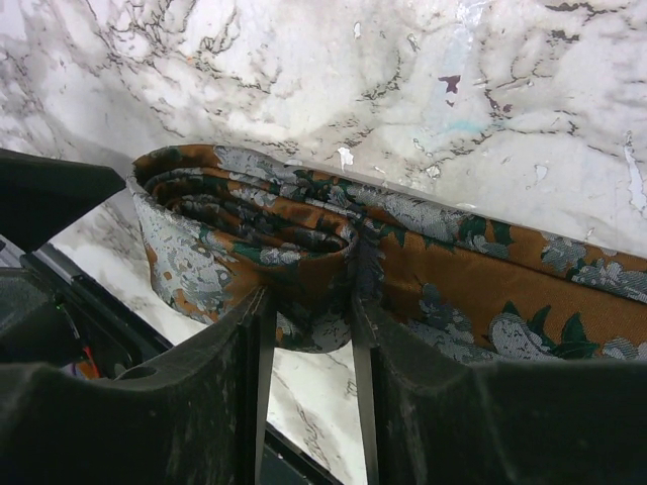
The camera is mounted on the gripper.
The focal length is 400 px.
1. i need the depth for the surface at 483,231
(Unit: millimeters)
About 126 mm.
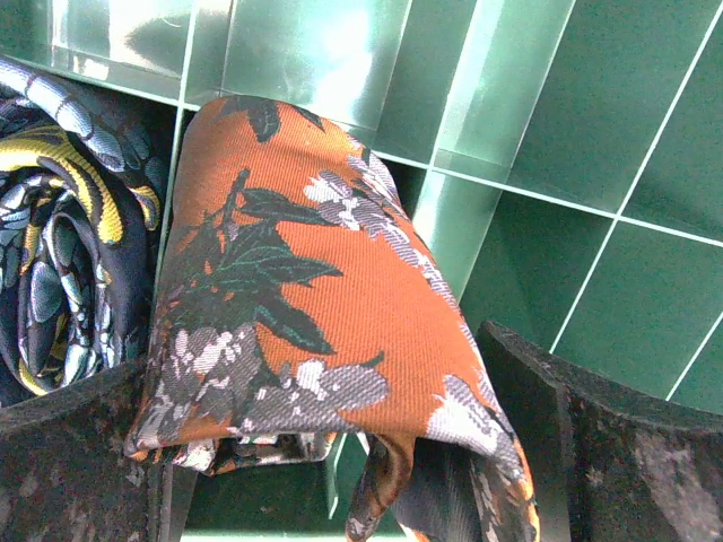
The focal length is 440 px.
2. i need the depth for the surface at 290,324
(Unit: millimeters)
About 64 mm.
